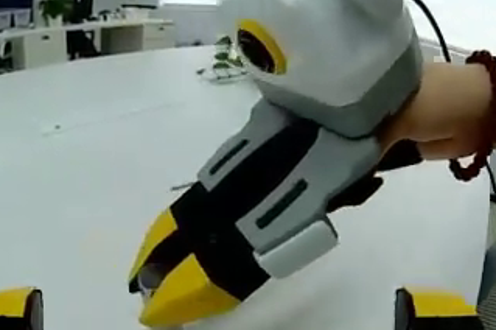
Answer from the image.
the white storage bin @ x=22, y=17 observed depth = 400.2 cm
